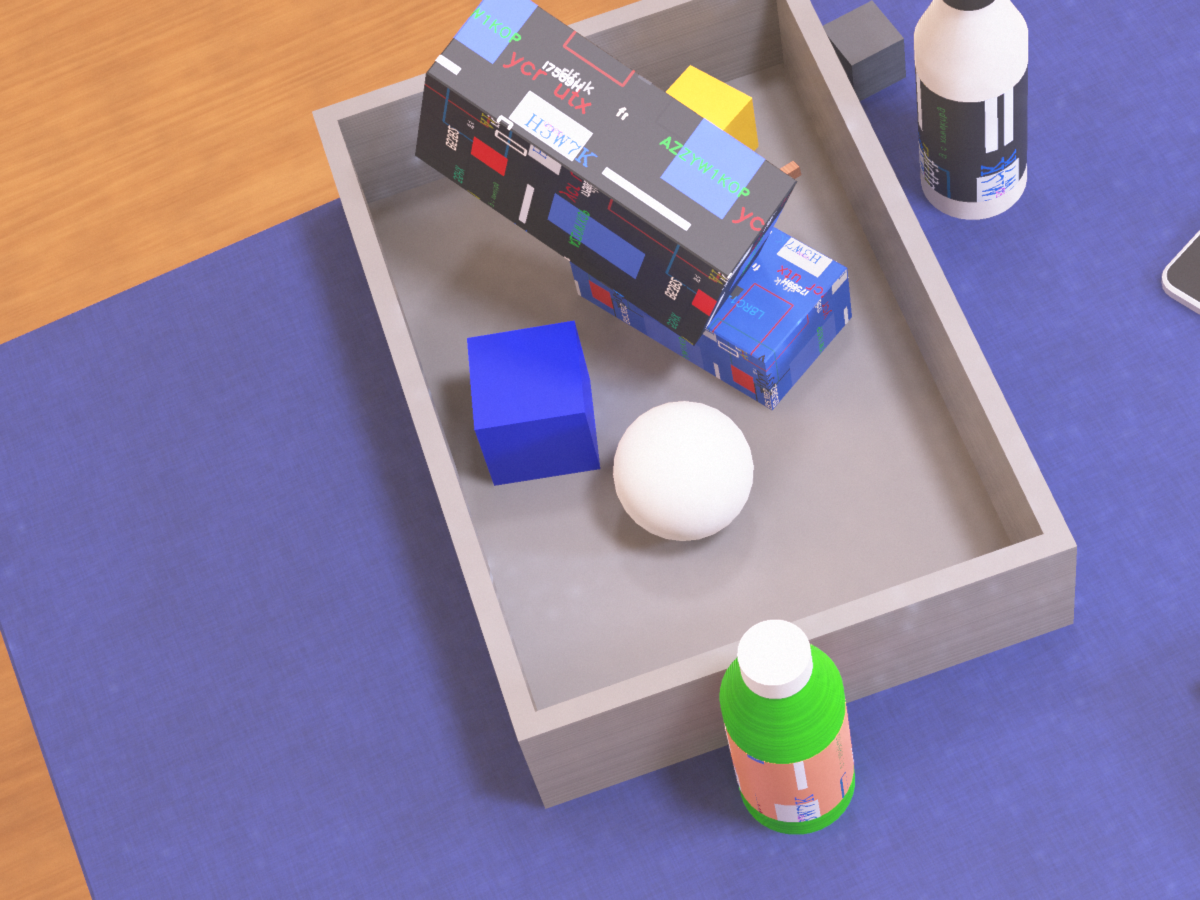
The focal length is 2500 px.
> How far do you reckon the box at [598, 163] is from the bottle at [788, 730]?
Estimated: 27.4 centimetres.
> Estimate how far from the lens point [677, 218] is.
113.1 centimetres from the camera.
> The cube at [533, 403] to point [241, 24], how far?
Just about 122.0 centimetres.
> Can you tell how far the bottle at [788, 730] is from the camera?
The depth is 104.6 centimetres.
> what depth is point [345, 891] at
Roughly 114.6 centimetres from the viewpoint.
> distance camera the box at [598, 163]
About 113.4 centimetres from the camera.
